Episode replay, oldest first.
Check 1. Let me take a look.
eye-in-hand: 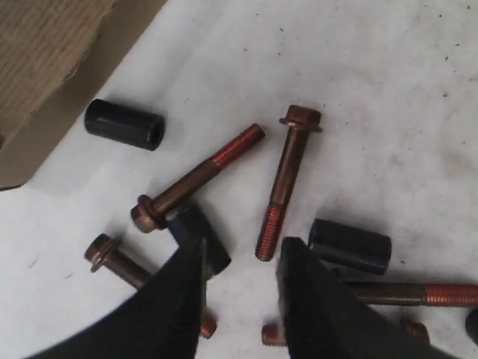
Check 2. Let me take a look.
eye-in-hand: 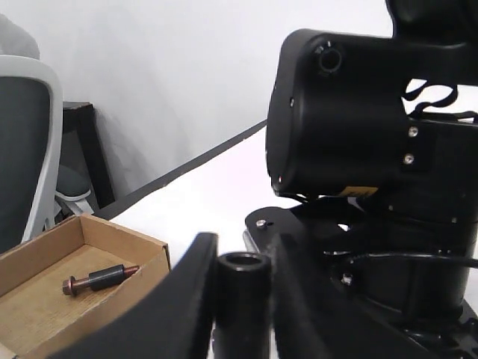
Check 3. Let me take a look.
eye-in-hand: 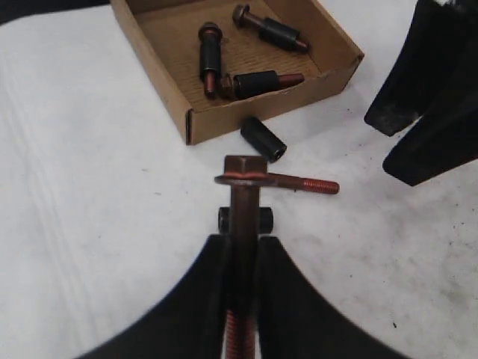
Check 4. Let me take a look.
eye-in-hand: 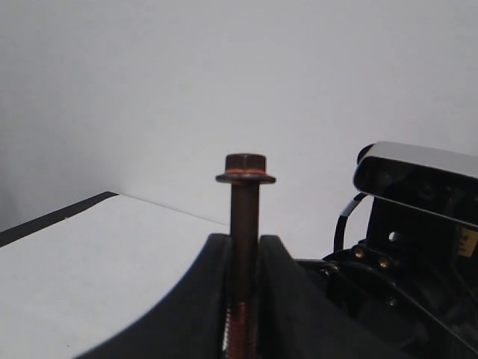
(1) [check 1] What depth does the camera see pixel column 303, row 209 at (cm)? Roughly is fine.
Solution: about 17 cm
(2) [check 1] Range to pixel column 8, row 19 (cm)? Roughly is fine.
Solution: about 18 cm
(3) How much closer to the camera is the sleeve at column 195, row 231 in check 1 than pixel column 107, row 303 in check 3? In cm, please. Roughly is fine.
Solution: 5 cm
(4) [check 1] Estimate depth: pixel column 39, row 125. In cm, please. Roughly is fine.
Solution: about 16 cm
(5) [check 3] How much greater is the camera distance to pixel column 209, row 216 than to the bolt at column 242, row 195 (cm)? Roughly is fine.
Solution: about 13 cm
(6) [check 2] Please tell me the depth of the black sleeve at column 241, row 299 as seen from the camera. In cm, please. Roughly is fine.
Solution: about 10 cm
